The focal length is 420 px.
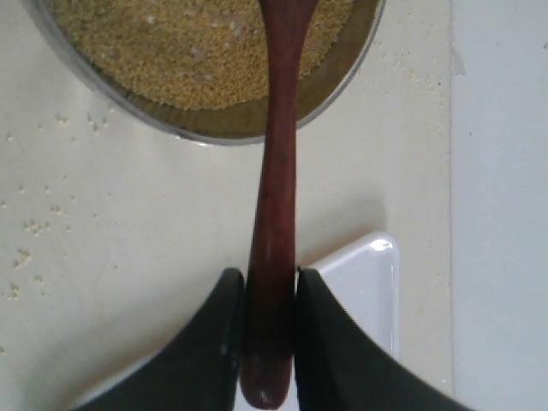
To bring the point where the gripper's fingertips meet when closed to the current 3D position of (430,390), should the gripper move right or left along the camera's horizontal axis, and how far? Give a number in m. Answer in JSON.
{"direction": "right", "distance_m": 0.025}

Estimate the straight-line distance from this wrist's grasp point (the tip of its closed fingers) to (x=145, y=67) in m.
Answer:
0.092

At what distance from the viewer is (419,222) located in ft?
1.215

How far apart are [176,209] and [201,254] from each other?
0.033 meters

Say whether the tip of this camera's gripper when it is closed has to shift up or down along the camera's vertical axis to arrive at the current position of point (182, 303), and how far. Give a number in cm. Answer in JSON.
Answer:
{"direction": "down", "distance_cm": 3.3}

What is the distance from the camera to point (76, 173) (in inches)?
7.23

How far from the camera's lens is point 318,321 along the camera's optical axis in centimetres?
8.8

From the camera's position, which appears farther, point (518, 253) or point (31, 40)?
point (518, 253)

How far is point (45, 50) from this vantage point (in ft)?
0.541

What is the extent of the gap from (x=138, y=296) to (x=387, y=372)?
17.3cm

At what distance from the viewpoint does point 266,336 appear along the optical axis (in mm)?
101

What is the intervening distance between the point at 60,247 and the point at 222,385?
5.85 inches

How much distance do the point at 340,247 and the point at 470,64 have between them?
0.568 ft

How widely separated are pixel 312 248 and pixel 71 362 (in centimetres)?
15.8

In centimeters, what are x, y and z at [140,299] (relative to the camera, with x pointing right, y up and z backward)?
(-6.8, -5.8, -21.8)

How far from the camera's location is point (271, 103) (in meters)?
0.115

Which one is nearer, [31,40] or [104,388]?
[31,40]

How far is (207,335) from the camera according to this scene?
8.2 cm

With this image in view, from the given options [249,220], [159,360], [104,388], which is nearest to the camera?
[159,360]

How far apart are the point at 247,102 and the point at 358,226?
0.168m

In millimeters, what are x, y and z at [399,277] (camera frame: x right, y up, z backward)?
(106, -75, -353)

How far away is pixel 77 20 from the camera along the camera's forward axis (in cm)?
13.0

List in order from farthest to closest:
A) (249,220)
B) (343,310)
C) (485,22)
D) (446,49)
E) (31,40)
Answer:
(446,49)
(485,22)
(249,220)
(31,40)
(343,310)

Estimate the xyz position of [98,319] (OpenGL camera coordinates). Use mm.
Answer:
(-85, -64, -207)

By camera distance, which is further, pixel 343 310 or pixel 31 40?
pixel 31 40

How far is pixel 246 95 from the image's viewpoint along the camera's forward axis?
0.182 m

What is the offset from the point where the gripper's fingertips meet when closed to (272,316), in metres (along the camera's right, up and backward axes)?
(0.001, 0.001, 0.018)
